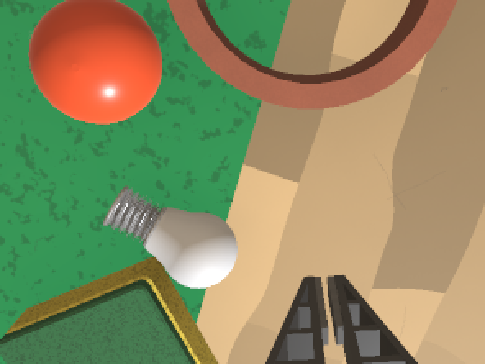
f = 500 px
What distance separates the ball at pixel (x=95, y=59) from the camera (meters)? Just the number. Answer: 0.148
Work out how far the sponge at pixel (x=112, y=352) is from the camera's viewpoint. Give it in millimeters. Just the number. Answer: 195
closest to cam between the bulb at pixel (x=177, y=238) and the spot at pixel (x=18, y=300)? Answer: bulb at pixel (x=177, y=238)
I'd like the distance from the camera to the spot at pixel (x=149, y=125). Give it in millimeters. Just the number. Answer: 194
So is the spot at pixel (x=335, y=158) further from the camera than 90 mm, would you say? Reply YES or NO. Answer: YES.
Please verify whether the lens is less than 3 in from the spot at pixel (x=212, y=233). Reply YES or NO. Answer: NO.
